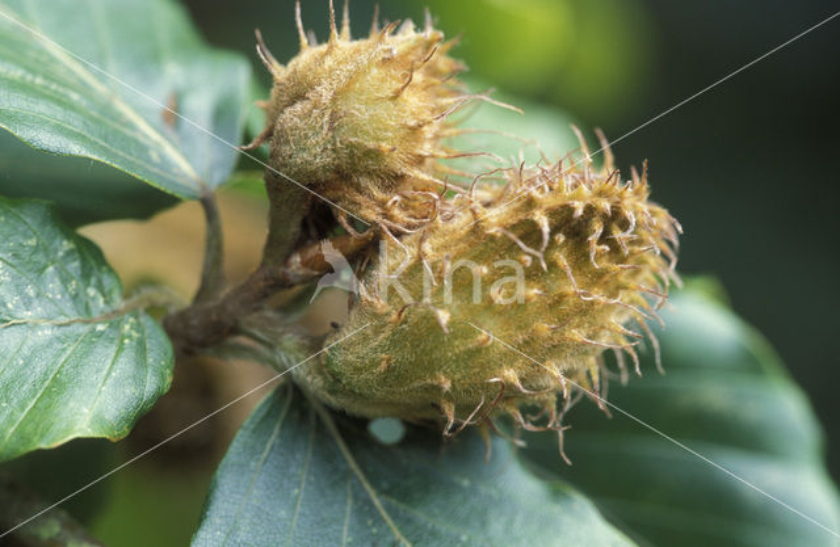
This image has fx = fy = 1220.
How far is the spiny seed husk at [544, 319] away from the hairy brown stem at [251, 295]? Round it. 2 cm
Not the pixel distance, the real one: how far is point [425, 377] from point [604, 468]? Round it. 4 cm
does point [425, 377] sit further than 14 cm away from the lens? no
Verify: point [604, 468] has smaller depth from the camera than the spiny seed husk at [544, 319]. no
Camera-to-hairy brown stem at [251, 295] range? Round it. 8 cm
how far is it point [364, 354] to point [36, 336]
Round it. 2 cm
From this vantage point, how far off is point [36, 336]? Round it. 8 cm
